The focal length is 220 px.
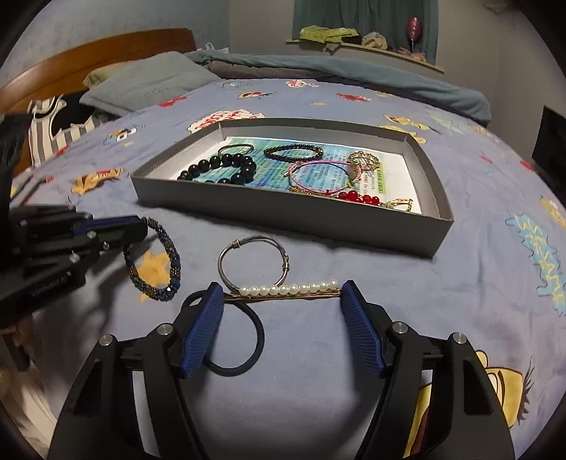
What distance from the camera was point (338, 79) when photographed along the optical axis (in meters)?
0.894

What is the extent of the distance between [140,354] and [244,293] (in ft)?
0.232

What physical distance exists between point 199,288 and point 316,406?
0.099 meters

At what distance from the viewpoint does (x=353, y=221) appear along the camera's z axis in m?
0.135

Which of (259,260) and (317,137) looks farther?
(317,137)

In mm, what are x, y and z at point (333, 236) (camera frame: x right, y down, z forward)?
(37, 3, 150)

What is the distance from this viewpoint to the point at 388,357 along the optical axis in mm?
59

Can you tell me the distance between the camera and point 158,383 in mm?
46

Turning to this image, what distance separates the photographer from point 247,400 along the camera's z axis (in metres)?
0.082

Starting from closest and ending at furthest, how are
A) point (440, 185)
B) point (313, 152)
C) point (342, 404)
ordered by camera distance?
point (342, 404) < point (440, 185) < point (313, 152)

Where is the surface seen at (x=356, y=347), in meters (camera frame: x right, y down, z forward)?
(0.039, 0.059, 0.095)

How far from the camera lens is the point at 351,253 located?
140 mm

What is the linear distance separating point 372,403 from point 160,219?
0.684ft

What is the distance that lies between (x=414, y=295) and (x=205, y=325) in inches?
4.63

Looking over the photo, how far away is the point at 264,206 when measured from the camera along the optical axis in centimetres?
15.1

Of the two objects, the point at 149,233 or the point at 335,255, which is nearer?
the point at 335,255

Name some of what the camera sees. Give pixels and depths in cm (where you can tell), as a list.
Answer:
- bed [477, 283]
- pearl hairpin [288, 289]: 12.0 cm

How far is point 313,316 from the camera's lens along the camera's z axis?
0.363 feet
